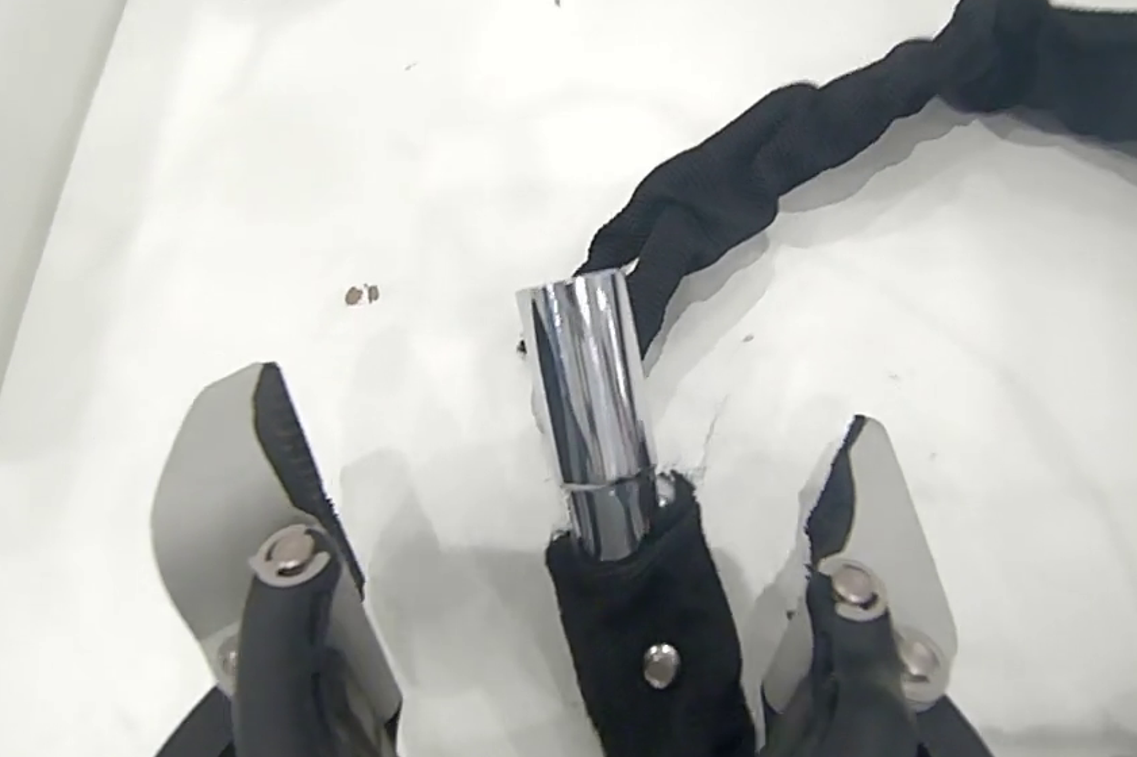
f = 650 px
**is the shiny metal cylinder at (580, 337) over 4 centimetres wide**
no

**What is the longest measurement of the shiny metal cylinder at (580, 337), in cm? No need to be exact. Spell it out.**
five centimetres

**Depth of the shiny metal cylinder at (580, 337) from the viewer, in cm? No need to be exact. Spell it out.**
ten centimetres

